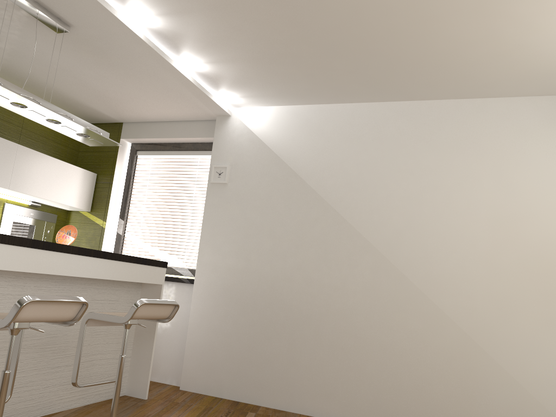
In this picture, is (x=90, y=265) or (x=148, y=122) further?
(x=148, y=122)

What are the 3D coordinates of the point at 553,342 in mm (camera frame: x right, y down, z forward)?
(2008, 979, 3509)

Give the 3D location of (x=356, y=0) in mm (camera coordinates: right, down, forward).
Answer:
(473, -1251, 2901)

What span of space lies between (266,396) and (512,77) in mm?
3247

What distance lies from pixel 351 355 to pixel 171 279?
6.29 ft

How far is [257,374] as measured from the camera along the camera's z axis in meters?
4.22

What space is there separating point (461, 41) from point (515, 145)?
112cm

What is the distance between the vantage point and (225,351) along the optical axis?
14.3 ft

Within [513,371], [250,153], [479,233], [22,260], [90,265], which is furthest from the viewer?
[250,153]

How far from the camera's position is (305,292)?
13.8 feet

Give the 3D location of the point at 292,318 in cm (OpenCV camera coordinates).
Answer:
(13, 96, 421)

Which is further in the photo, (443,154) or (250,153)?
(250,153)

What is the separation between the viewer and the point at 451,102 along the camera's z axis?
411 centimetres

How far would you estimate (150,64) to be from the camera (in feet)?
12.7

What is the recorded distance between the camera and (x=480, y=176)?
12.8 feet

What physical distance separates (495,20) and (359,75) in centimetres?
114

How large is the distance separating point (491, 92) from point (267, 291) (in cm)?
252

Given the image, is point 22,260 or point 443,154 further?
point 443,154

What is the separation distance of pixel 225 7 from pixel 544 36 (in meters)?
2.04

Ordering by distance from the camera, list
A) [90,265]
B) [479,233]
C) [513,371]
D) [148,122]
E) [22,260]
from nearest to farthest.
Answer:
[22,260] < [90,265] < [513,371] < [479,233] < [148,122]

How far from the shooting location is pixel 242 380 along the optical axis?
4.26m

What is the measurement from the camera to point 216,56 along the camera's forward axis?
12.5ft

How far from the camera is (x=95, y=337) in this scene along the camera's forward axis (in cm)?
367
